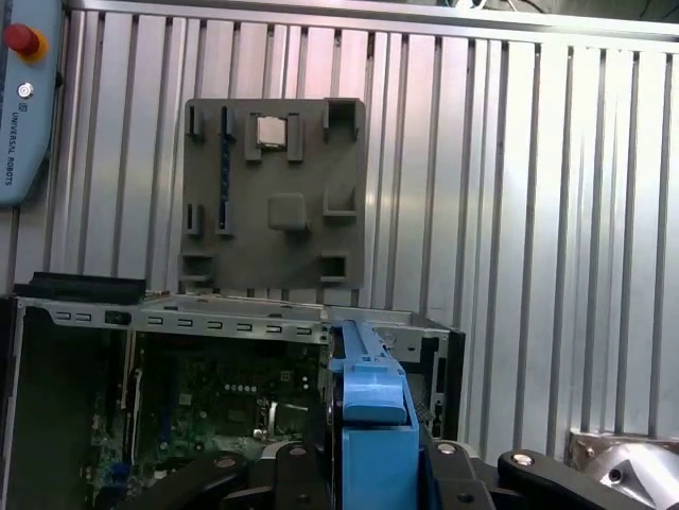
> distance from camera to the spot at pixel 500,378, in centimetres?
48.9
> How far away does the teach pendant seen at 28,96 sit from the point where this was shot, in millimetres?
452
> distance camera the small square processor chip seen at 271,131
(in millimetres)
472
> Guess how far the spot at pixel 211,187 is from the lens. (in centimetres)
47.7
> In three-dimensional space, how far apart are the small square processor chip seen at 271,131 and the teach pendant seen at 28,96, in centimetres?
26.4
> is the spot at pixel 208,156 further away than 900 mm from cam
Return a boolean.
false
